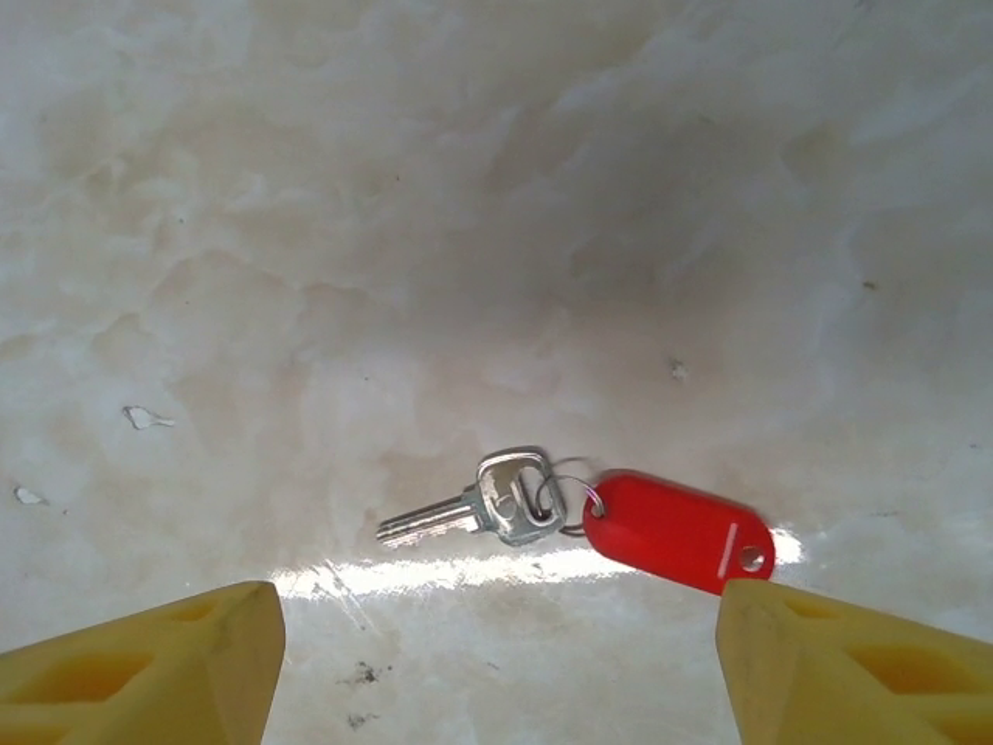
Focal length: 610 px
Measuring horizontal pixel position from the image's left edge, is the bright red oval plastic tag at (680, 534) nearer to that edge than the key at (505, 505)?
no

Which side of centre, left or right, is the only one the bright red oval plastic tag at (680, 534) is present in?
right

